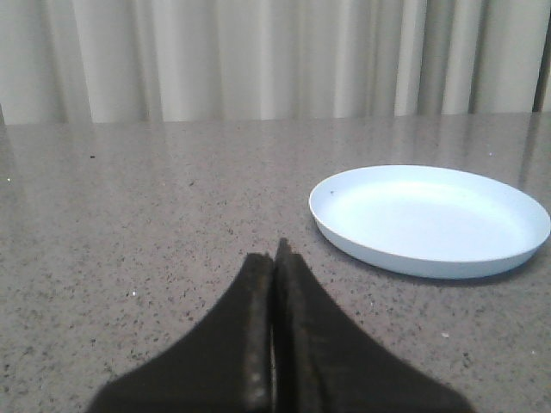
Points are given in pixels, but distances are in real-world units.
the spot at pixel (269, 386)–the spot at pixel (232, 268) distance - 23.9 cm
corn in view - 0
distance camera to the spot at pixel (280, 266) - 11.5 cm
